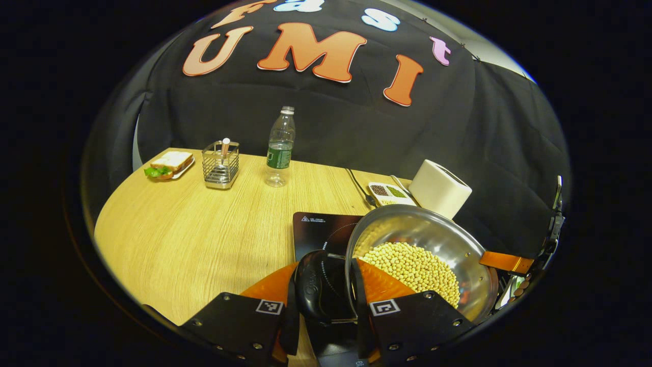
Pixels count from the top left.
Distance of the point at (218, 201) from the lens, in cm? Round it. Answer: 31
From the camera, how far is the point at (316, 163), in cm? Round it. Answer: 71
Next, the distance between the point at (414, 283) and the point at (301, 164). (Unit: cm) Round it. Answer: 54
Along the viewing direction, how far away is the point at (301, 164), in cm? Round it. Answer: 60
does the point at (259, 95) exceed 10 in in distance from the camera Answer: Yes.
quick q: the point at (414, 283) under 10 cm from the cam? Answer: No.
